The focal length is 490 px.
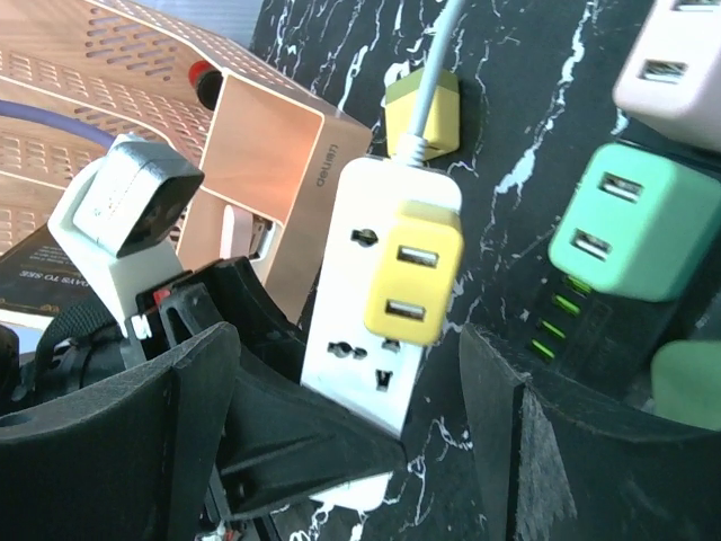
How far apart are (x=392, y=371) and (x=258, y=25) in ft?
1.43

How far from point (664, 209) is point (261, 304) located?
0.18 metres

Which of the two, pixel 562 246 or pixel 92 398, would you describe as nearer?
pixel 92 398

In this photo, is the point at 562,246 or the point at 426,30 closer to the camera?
the point at 562,246

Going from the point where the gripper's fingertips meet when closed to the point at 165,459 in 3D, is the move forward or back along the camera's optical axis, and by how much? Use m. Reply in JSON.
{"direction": "back", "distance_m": 0.053}

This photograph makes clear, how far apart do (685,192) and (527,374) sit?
76 millimetres

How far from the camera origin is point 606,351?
0.18 m

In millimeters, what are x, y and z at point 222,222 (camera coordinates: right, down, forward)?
(-107, -37, 381)

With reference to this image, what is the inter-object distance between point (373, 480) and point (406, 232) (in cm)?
12.3

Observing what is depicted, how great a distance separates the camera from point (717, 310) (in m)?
0.18

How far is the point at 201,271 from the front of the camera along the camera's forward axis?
23.4 cm

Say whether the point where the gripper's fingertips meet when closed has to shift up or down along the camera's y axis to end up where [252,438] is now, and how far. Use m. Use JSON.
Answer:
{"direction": "down", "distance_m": 0.052}

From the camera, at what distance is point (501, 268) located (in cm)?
25.5

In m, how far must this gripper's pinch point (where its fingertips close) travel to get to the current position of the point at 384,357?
0.06

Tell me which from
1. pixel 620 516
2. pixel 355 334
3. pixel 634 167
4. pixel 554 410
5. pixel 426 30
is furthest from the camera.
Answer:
pixel 426 30

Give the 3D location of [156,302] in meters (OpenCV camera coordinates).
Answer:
(-0.085, 0.013, 0.205)

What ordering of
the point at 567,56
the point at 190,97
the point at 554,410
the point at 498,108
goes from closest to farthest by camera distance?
the point at 554,410 < the point at 567,56 < the point at 498,108 < the point at 190,97

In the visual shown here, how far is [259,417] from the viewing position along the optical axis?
0.669ft

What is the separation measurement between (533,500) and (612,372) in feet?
0.37

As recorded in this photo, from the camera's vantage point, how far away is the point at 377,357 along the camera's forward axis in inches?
8.13

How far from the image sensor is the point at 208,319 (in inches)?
7.62

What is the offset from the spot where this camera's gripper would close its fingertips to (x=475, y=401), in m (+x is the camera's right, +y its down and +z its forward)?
(0.035, 0.015, -0.023)

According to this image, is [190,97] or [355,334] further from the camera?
[190,97]

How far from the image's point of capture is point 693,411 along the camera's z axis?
157 mm

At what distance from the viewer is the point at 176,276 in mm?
229

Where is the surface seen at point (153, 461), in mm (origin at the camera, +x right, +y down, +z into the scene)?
(-39, 36, 91)

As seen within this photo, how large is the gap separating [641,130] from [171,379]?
0.678ft
